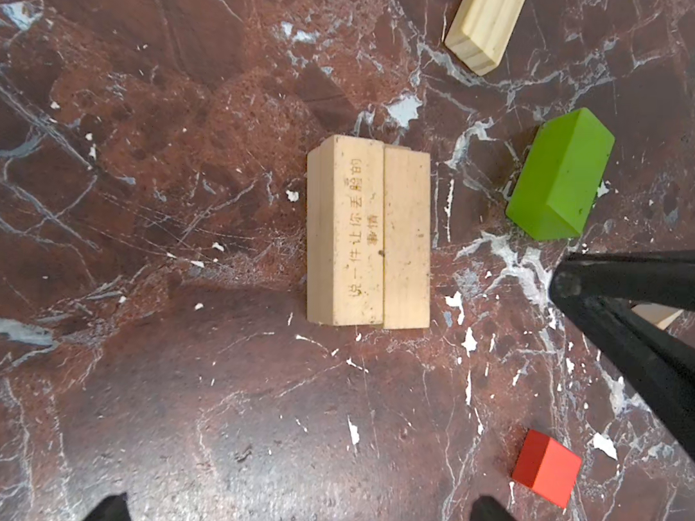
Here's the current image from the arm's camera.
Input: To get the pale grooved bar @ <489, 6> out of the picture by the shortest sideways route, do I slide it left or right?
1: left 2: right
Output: 2
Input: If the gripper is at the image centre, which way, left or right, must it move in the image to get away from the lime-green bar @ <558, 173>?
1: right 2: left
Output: 2
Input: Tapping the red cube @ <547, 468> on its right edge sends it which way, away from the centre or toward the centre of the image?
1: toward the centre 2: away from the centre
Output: 1
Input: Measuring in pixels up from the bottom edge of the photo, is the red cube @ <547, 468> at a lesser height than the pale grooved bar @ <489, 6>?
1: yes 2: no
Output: 1
